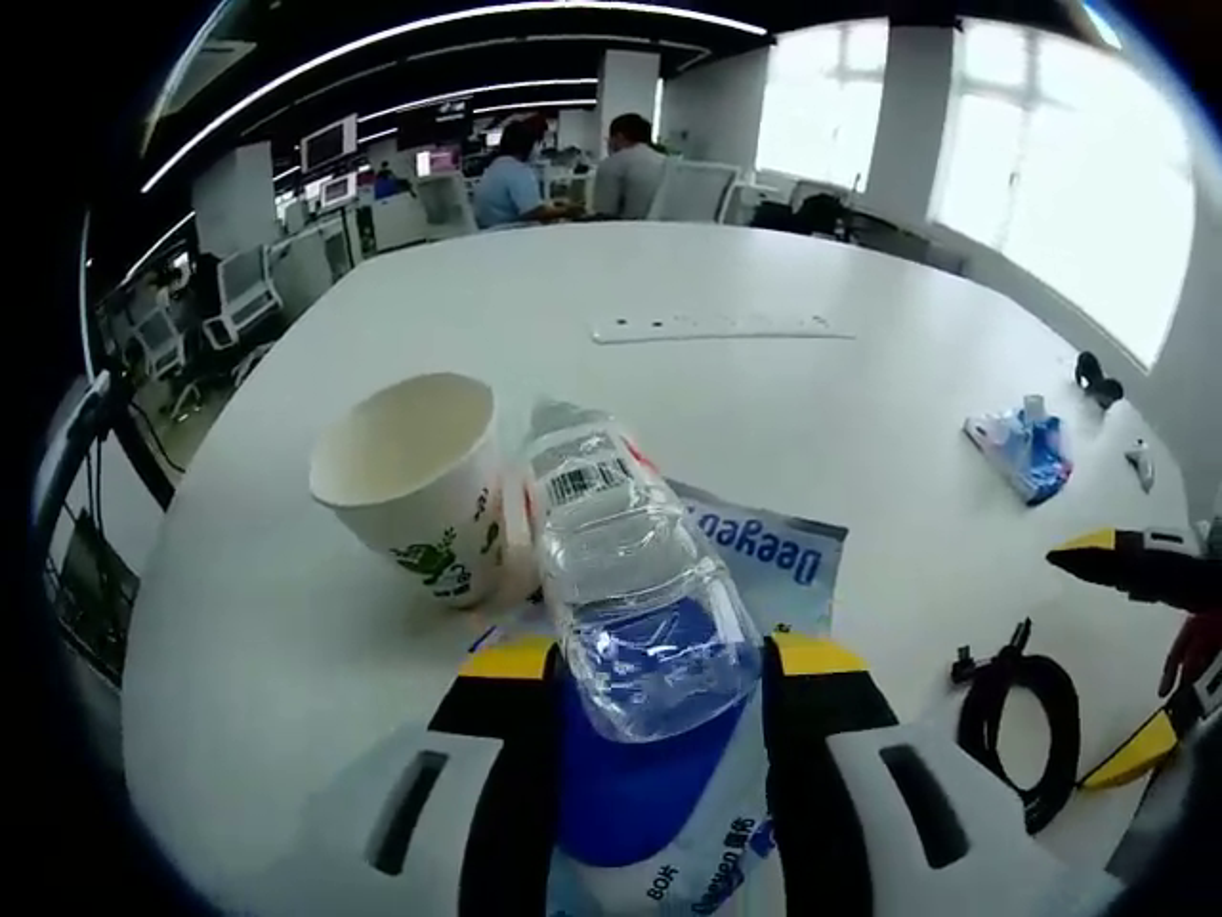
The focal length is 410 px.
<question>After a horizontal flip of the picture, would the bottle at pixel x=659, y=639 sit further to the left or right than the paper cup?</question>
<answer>Left</answer>
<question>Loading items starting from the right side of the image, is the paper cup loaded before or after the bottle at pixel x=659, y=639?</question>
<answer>After</answer>
